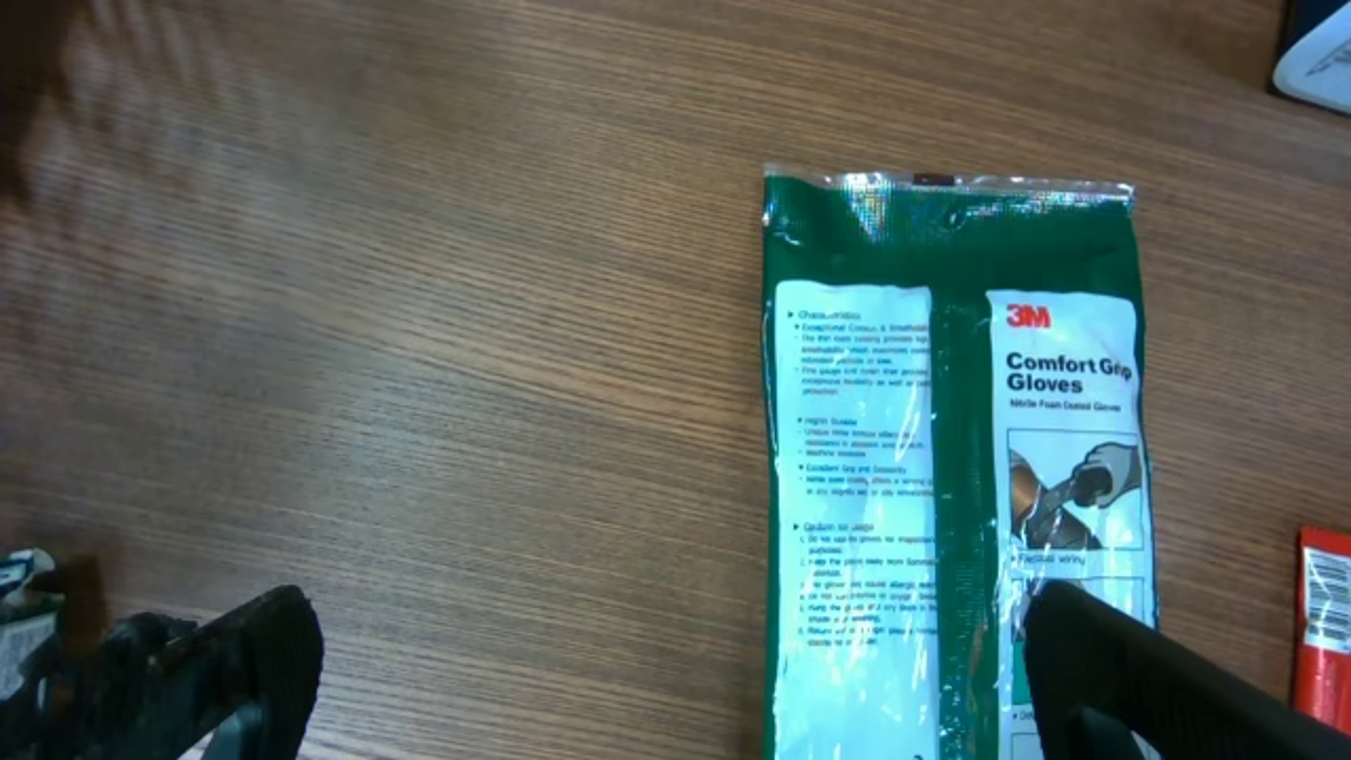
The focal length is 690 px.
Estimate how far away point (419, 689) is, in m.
0.219
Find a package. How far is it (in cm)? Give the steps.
Position in the image: (955, 315)
Edges: (774, 465), (1145, 463)
Apparent size = √((1145 − 774)² + (465 − 463)²) = 371 px
Physical size ≈ 12.7 cm
Distance = focal length × physical size / apparent size = 690 × 12.7 / 371 = 23.6 cm
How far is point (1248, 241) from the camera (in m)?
0.253
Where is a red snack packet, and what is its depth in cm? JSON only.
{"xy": [1320, 653], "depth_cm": 22.9}
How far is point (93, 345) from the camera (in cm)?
22.7
